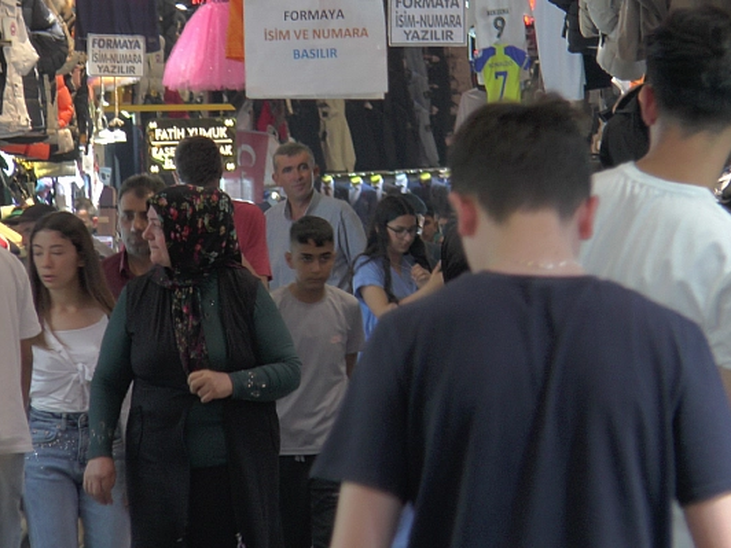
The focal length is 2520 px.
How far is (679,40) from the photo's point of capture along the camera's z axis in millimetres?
5387

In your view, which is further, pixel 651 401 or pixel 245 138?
pixel 245 138

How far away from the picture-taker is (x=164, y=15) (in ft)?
108

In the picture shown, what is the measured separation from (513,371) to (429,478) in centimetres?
25

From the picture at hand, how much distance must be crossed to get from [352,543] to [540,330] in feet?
1.47

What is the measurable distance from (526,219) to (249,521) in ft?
18.3

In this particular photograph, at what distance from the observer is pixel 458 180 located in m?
4.27

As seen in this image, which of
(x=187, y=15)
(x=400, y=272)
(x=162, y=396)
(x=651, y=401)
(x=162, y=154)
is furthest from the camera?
(x=187, y=15)

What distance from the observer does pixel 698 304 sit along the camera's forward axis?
5007 millimetres

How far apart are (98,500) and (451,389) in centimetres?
608

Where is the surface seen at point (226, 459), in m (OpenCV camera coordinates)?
(-0.53, 0.70, 9.47)

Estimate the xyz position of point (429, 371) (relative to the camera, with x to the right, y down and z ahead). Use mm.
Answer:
(102, 155, 4003)

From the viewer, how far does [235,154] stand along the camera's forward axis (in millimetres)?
27216

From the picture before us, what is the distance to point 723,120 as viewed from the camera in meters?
5.36

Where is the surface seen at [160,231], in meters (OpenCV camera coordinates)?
(-0.79, -0.16, 9.71)

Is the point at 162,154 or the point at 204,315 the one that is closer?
the point at 204,315

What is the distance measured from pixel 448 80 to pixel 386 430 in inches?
1093

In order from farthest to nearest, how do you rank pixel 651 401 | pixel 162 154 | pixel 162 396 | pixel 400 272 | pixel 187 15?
pixel 187 15 → pixel 162 154 → pixel 400 272 → pixel 162 396 → pixel 651 401

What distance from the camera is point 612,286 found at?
13.2 feet

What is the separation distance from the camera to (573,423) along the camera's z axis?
155 inches

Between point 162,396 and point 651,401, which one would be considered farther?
point 162,396

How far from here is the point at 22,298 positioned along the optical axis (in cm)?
1110

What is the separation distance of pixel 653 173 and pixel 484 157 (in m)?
1.28
